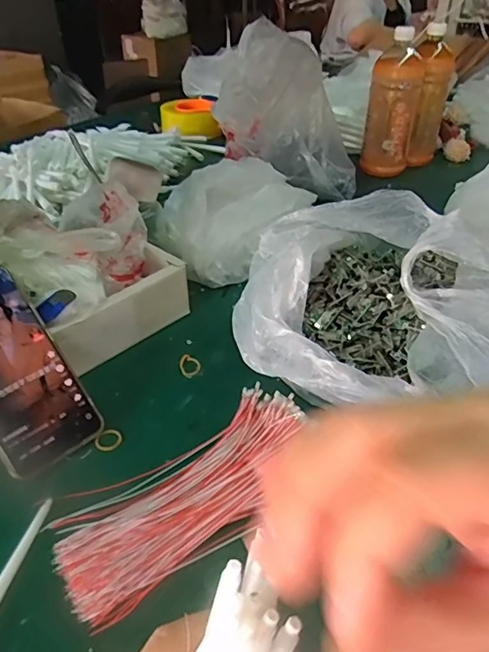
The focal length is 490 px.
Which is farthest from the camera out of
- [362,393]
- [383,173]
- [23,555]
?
[383,173]

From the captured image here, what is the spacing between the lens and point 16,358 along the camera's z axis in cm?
38.9

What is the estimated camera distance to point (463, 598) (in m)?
0.116

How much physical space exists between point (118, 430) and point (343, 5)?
264.8 cm

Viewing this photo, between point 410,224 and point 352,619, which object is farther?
point 410,224

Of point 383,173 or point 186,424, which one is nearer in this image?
point 186,424

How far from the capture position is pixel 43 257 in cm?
44.0

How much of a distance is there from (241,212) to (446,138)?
0.623 metres

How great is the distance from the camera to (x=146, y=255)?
53.8cm

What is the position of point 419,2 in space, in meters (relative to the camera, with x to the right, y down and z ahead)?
(0.859, -1.588, 2.395)

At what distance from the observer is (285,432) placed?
0.382 meters

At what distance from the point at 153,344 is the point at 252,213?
8.34 inches

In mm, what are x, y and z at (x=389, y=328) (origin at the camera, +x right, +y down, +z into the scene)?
(146, 2, 491)

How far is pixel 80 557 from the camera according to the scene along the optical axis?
303 mm

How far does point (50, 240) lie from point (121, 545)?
0.961ft

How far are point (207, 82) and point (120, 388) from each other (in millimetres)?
927

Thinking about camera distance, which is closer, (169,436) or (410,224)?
(169,436)

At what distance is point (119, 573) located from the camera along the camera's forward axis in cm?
30.3

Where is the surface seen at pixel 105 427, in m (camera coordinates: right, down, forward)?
(-0.118, 0.086, 0.413)

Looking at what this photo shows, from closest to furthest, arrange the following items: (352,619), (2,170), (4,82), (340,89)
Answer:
(352,619) → (2,170) → (340,89) → (4,82)

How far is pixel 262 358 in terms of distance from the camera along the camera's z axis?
42.1cm

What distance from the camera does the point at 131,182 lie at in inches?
22.52

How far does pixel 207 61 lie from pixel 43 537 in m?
1.095
